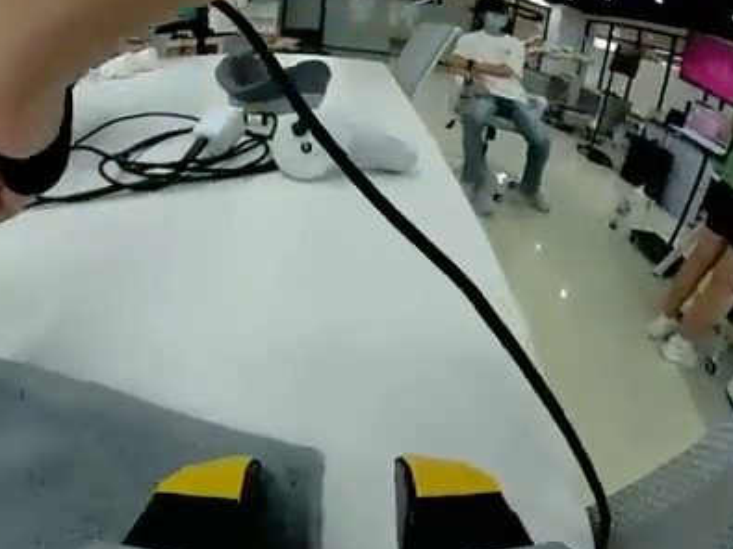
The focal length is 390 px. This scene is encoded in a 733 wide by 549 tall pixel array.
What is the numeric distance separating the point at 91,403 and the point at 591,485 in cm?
22.3

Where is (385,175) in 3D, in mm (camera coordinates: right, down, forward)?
(18, -95, 370)

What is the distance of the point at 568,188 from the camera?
3.153 m

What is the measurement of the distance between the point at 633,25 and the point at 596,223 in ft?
15.315

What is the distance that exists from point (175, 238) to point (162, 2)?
202 mm

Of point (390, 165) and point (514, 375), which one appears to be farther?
point (390, 165)

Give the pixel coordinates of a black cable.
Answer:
(468, 293)

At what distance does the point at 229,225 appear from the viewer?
0.865 ft

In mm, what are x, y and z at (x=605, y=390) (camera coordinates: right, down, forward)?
(982, 463, 1342)

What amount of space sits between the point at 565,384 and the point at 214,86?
4.908ft

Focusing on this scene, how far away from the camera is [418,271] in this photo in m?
0.250

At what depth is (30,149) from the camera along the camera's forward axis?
0.090 meters

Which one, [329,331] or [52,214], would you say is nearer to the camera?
[329,331]

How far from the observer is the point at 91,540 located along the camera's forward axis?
0.088 meters

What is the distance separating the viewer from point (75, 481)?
104 mm

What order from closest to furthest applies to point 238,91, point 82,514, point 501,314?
point 82,514
point 501,314
point 238,91

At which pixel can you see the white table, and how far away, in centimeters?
[227,293], 20.7 centimeters

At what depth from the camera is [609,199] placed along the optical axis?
3.160 meters

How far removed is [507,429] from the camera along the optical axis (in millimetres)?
161
